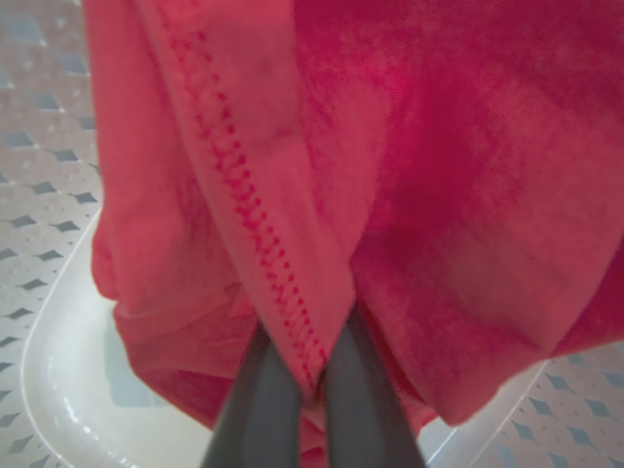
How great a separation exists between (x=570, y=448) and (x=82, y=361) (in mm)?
210

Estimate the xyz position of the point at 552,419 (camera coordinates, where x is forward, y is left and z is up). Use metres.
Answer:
(0.122, -0.095, -0.074)

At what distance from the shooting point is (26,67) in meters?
0.075

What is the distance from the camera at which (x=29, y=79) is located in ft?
0.255

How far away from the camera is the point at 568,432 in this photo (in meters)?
0.115

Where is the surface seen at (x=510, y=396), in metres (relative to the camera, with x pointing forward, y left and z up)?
(0.140, -0.089, -0.073)

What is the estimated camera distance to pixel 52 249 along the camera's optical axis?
0.413 feet

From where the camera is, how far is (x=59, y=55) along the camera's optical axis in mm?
80

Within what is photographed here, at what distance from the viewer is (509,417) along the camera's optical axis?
0.136 metres

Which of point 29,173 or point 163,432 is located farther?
point 163,432

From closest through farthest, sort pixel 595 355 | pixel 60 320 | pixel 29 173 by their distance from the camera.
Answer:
pixel 29 173 → pixel 595 355 → pixel 60 320

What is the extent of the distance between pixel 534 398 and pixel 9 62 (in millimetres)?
208

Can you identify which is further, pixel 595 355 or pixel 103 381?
pixel 103 381

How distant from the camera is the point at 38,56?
0.248ft

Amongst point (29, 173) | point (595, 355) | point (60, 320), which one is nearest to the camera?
point (29, 173)

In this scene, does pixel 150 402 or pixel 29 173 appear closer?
pixel 29 173

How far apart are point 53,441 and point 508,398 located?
19.9cm

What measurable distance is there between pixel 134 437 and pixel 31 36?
0.554 ft

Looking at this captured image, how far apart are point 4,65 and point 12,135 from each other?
2.1cm

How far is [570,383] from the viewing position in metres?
0.122

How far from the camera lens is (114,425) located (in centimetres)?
15.3

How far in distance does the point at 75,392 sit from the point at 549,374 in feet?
0.697

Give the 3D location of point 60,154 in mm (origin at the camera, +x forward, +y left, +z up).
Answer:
(102, 81, 26)
